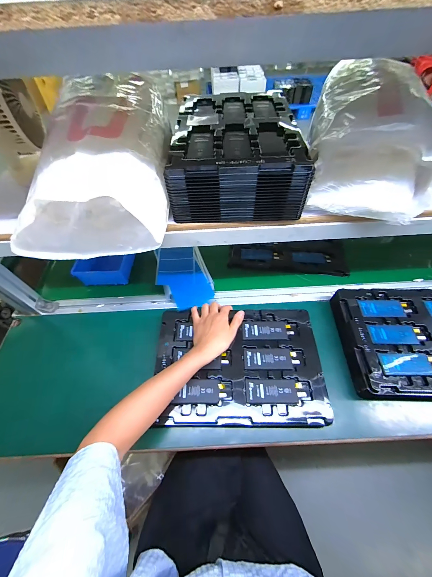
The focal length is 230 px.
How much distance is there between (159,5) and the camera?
0.189 meters

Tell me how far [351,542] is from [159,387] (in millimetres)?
972

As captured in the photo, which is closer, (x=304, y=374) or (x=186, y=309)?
(x=304, y=374)

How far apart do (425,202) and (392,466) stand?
0.827 m

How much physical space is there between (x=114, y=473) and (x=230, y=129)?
1.885ft

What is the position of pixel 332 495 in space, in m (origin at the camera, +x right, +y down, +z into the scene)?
(0.427, 0.759, 0.851)

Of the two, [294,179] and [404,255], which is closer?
[294,179]

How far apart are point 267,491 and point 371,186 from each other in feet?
2.124

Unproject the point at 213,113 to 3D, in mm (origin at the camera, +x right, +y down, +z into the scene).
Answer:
(-5, -349, 464)

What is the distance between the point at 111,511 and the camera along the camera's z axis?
26.8 centimetres

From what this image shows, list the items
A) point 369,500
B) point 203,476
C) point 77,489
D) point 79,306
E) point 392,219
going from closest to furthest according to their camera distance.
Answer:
point 77,489 < point 392,219 < point 203,476 < point 79,306 < point 369,500

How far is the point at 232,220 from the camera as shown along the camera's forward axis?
16.83 inches

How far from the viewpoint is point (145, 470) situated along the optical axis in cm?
85.7

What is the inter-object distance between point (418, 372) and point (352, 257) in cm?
34.0

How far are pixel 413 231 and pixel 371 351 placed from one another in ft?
0.800

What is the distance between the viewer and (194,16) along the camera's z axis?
19.4cm

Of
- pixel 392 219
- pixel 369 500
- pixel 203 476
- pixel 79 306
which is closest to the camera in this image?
pixel 392 219

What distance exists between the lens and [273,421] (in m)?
0.415

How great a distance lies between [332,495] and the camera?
2.792ft

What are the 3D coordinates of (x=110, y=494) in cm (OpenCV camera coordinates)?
(-12.9, 25.1, 28.2)

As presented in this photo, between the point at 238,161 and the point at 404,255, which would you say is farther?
the point at 404,255

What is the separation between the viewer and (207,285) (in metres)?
0.582

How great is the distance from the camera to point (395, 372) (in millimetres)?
441
